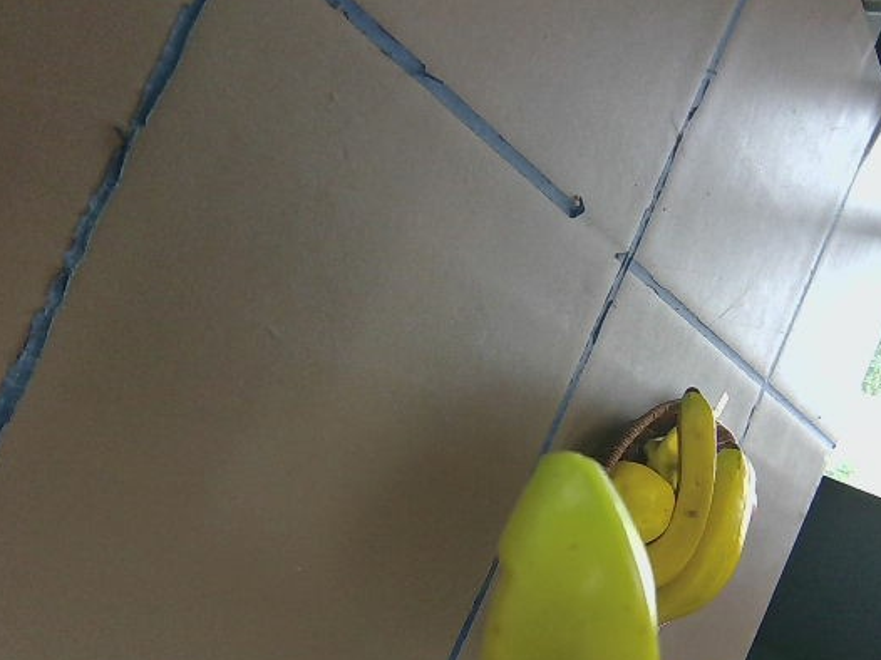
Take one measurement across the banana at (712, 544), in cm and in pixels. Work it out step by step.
True size ≈ 15.5 cm
Edges: (679, 617), (749, 463)
Size in the image = sqrt((749 - 679)^2 + (617 - 463)^2) = 169 px
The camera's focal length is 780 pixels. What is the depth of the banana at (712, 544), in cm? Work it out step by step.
Depth = focal length * true size / size in the image = 780 * 15.5 / 169 = 71.5 cm
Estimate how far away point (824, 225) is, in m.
0.953
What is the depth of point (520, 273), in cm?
54.5
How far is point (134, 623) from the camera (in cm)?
39.8
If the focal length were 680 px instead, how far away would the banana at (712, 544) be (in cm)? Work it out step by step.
Depth = focal length * true size / size in the image = 680 * 15.5 / 169 = 62.4 cm
